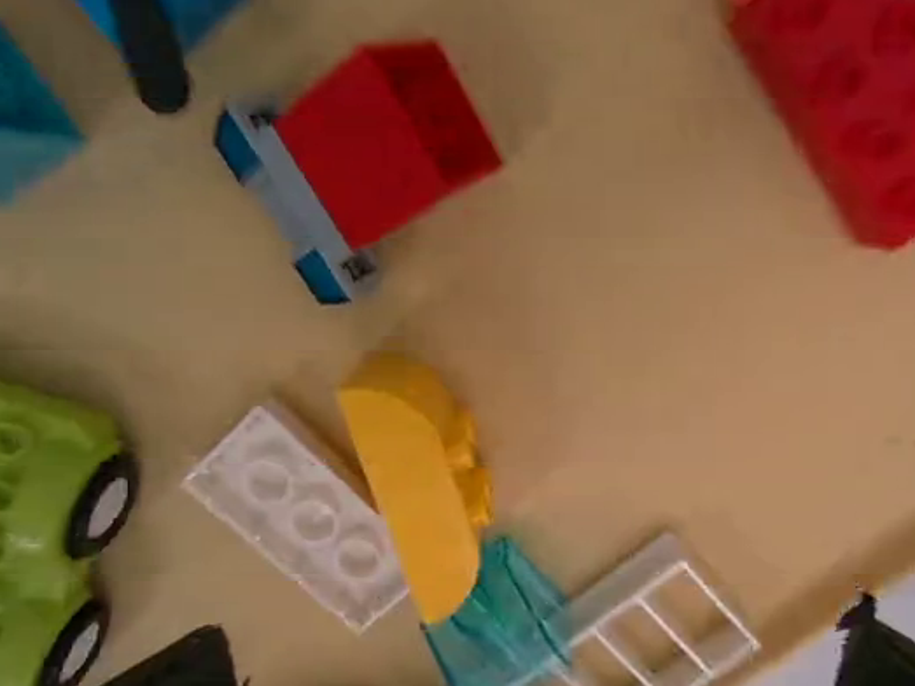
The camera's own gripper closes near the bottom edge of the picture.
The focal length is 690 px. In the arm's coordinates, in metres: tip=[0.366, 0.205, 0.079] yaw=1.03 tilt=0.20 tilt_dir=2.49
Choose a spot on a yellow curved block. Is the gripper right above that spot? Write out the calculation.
Yellow curved block: pixel (412, 494)
Going straight down, the gripper lands at: (529, 444)
Offset right in the picture ≈ -0.028 m
Offset up in the picture ≈ -0.002 m
Picture right, in the arm's axes = (cos(yaw), sin(yaw)) = (cos(1.03), sin(1.03)) = (0.515, 0.857)
Picture up, in the arm's axes = (-sin(yaw), cos(yaw)) = (-0.857, 0.515)
Move = offset right × picture right + offset up × picture up = -0.028 × (0.515, 0.857) + (-0.002) × (-0.857, 0.515) = (-0.013, -0.025) m
New position = tip + move = (0.366, 0.205) + (-0.013, -0.025) = (0.353, 0.180) m
Distance to move = √((-0.013)² + (-0.025)²) = 0.028 m
Lined up (within 0.02 m)? 0.028 ≥ 0.02, so no
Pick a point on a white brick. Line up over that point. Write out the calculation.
White brick: pixel (303, 515)
Going straight down, the gripper lands at: (529, 444)
Offset right in the picture ≈ -0.061 m
Offset up in the picture ≈ -0.015 m
Picture right, in the arm's axes = (cos(yaw), sin(yaw)) = (cos(1.03), sin(1.03)) = (0.515, 0.857)
Picture up, in the arm's axes = (-sin(yaw), cos(yaw)) = (-0.857, 0.515)
Move = offset right × picture right + offset up × picture up = -0.061 × (0.515, 0.857) + (-0.015) × (-0.857, 0.515) = (-0.019, -0.060) m
New position = tip + move = (0.366, 0.205) + (-0.019, -0.060) = (0.347, 0.145) m
Distance to move = √((-0.019)² + (-0.060)²) = 0.063 m
Lined up before the move (within 0.02 m)? 0.063 ≥ 0.02, so no
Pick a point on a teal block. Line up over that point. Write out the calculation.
Teal block: pixel (502, 637)
Going straight down, the gripper lands at: (529, 444)
Offset right in the picture ≈ -0.008 m
Offset up in the picture ≈ -0.050 m
Picture right, in the arm's axes = (cos(yaw), sin(yaw)) = (cos(1.03), sin(1.03)) = (0.515, 0.857)
Picture up, in the arm's axes = (-sin(yaw), cos(yaw)) = (-0.857, 0.515)
Move = offset right × picture right + offset up × picture up = -0.008 × (0.515, 0.857) + (-0.050) × (-0.857, 0.515) = (0.039, -0.033) m
New position = tip + move = (0.366, 0.205) + (0.039, -0.033) = (0.405, 0.172) m
Distance to move = √(0.039² + (-0.033)²) = 0.051 m
Lined up before the move (within 0.02 m)? 0.051 ≥ 0.02, so no
